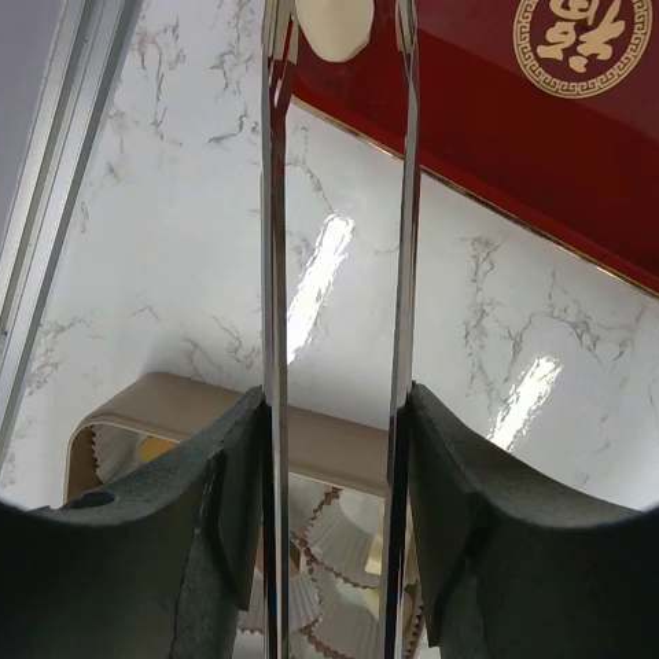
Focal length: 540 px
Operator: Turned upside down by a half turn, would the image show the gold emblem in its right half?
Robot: No
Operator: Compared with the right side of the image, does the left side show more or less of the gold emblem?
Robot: Less
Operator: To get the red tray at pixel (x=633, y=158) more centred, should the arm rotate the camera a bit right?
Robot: Yes
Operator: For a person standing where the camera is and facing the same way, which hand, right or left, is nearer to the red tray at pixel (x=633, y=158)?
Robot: Right
